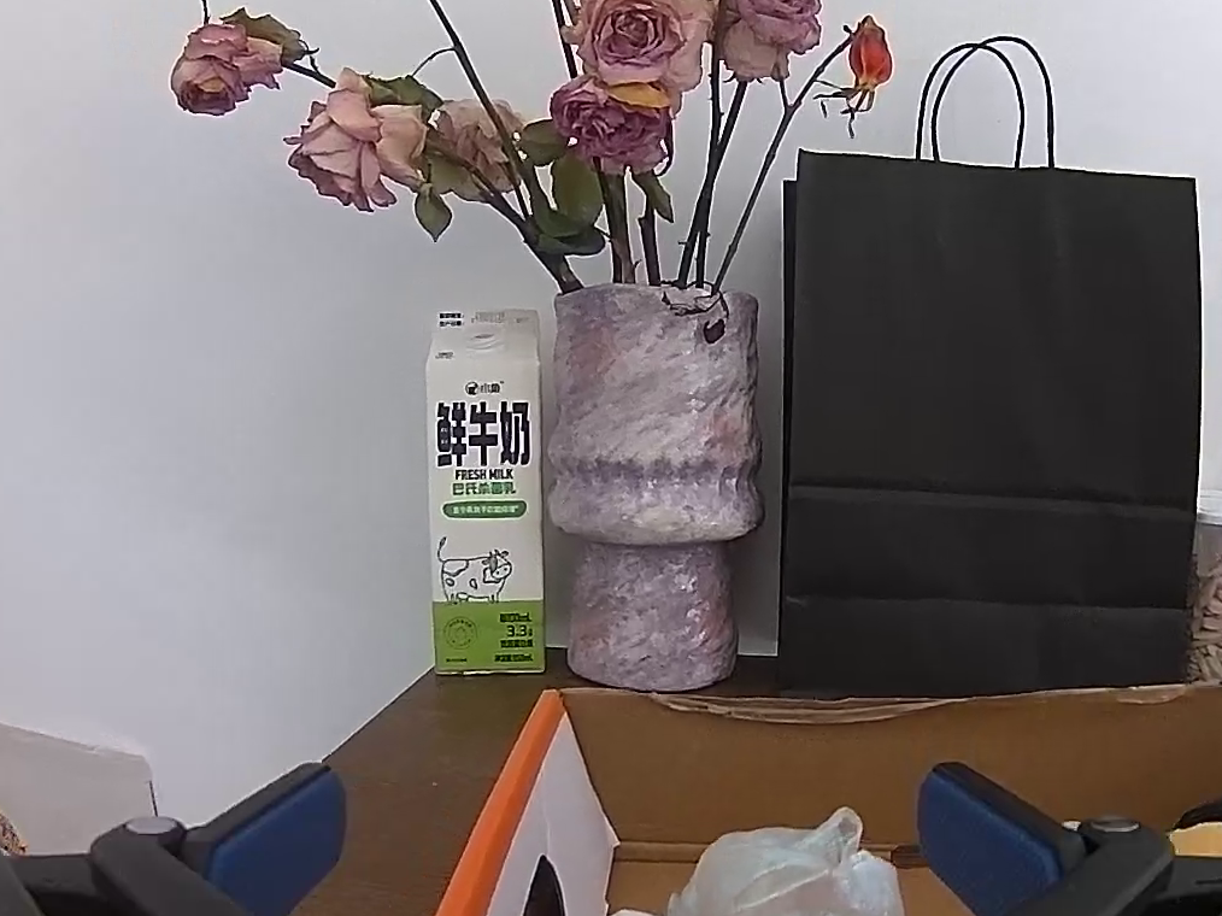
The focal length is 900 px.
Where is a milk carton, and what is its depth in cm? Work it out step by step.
Location: (487, 491)
Endpoints: (482, 313), (490, 673)
Span in pixels = √((490 - 482)² + (673 - 313)²) = 360 px
Real span ≈ 23.3 cm
Depth = focal length · real span / span in pixels = 900 · 23.3 / 360 = 58.2 cm
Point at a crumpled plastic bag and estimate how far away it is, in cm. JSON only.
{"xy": [798, 912], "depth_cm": 18.0}
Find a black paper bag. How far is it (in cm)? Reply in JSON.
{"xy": [991, 418], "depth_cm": 48.8}
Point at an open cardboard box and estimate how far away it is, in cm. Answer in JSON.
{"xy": [882, 768], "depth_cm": 32.9}
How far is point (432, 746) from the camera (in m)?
0.46
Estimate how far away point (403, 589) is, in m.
0.68
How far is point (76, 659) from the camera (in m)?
0.76
